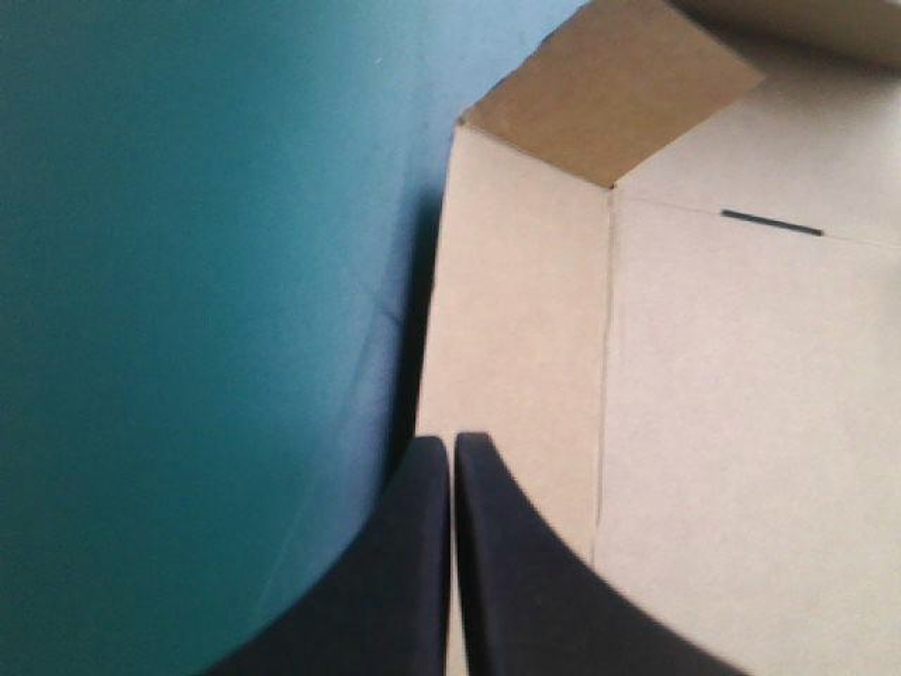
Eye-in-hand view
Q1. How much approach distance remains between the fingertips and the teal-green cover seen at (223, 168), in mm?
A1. 195 mm

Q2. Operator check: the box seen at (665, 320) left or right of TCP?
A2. right

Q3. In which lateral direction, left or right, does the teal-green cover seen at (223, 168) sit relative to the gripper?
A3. left

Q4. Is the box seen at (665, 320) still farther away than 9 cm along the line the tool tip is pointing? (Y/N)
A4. Y

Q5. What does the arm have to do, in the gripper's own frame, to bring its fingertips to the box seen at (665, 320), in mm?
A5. 104 mm right / 52 mm down / 203 mm forward

